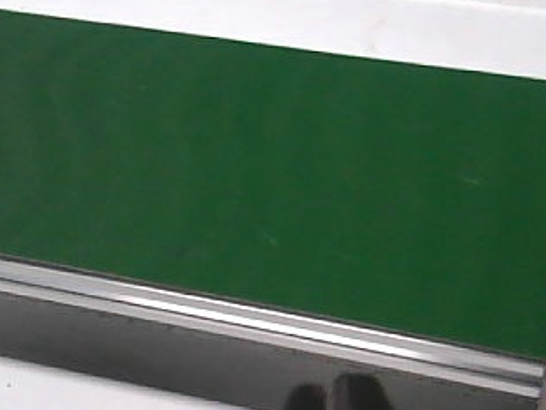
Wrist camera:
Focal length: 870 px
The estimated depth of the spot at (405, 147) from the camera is 0.352 m.
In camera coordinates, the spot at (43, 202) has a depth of 0.347 m.
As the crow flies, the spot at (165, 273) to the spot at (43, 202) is 0.064 m.
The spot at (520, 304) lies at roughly 0.294 m from the camera.
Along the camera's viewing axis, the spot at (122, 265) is 0.320 m out.
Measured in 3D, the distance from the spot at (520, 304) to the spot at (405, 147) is 0.088 m.
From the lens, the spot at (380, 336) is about 0.293 m away.
